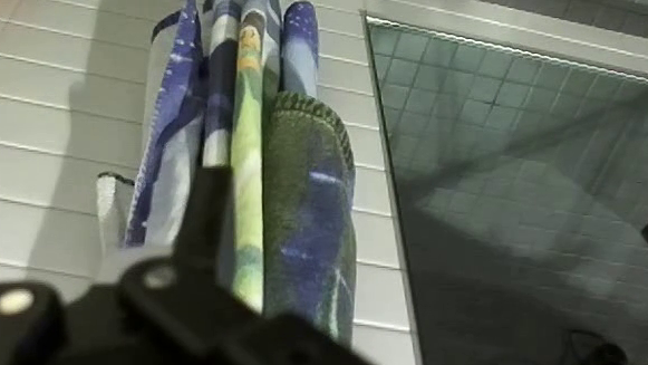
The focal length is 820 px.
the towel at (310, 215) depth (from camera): 23.0 inches
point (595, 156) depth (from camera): 64.0 inches
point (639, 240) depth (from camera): 70.1 inches
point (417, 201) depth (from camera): 67.3 inches
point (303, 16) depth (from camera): 35.1 inches
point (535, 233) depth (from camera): 70.1 inches
